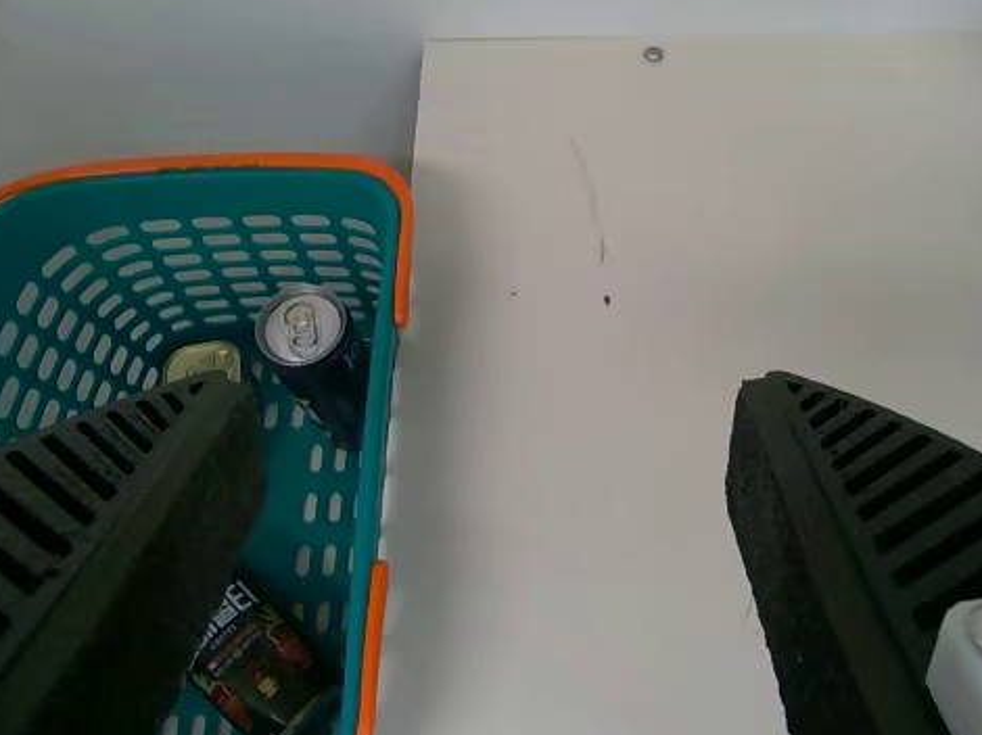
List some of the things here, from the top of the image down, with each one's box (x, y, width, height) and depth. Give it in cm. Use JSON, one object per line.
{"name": "black beverage can", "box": [255, 284, 113, 167], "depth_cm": 48.4}
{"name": "gold can", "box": [163, 340, 77, 42], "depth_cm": 59.7}

